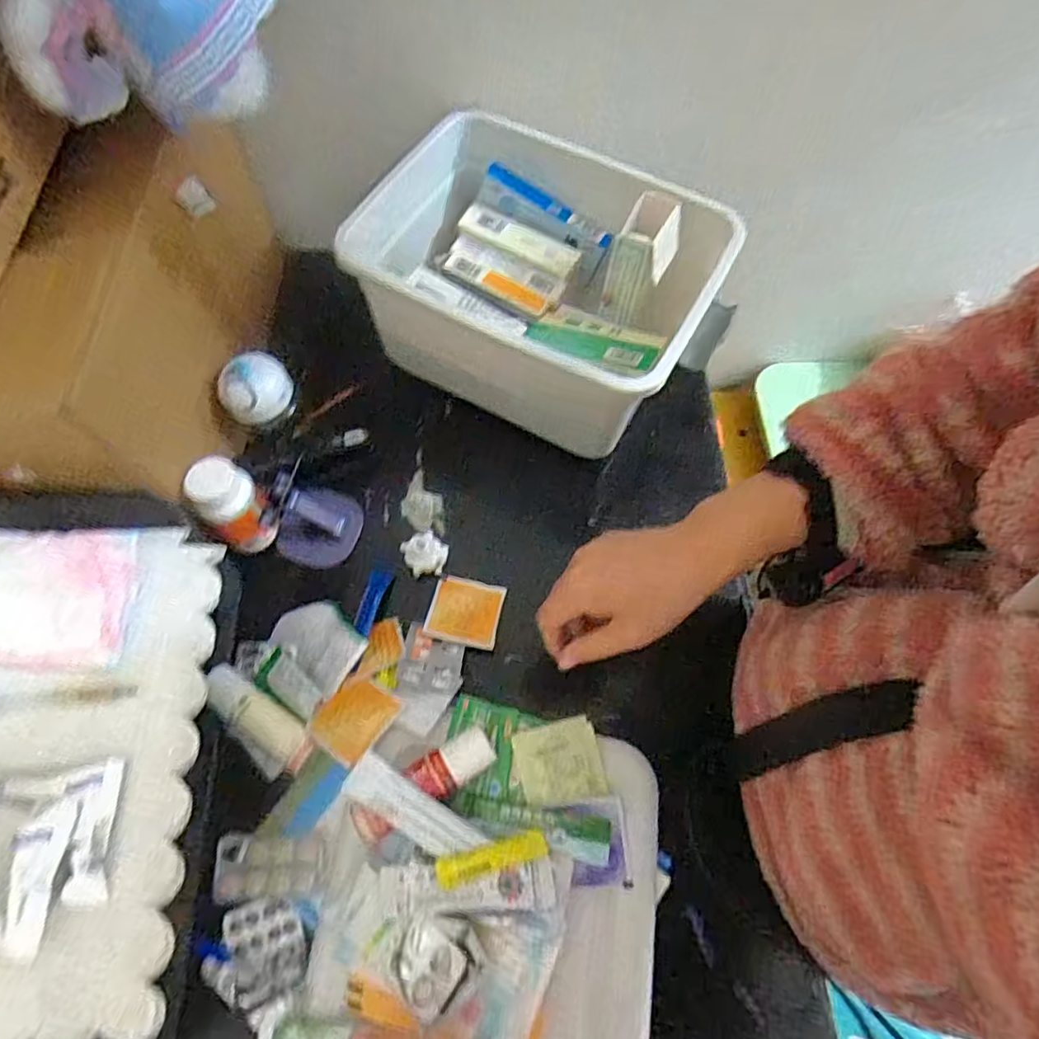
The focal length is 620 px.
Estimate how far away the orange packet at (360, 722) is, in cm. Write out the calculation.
Opposite edges: (382, 686), (326, 753)
Real size ≈ 7.3 cm
Size in pixels = √((382 − 326)² + (753 − 686)²) = 87 px
Depth = focal length × real size ÷ size in pixels = 620 × 7.3 ÷ 87 = 52.0 cm
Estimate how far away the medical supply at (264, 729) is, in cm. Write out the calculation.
Opposite edges: (215, 667), (297, 766)
Real size ≈ 11.2 cm
Size in pixels = √((297 − 215)² + (766 − 667)²) = 129 px
Depth = focal length × real size ÷ size in pixels = 620 × 11.2 ÷ 129 = 53.8 cm
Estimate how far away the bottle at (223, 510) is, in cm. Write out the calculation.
Opposite edges: (191, 464), (271, 544)
Real size ≈ 10.5 cm
Size in pixels = √((271 − 191)² + (544 − 464)²) = 113 px
Depth = focal length × real size ÷ size in pixels = 620 × 10.5 ÷ 113 = 57.6 cm
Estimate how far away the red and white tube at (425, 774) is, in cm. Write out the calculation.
Opposite edges: (357, 830), (488, 738)
Real size ≈ 12.4 cm
Size in pixels = √((488 − 357)² + (830 − 738)²) = 160 px
Depth = focal length × real size ÷ size in pixels = 620 × 12.4 ÷ 160 = 48.0 cm
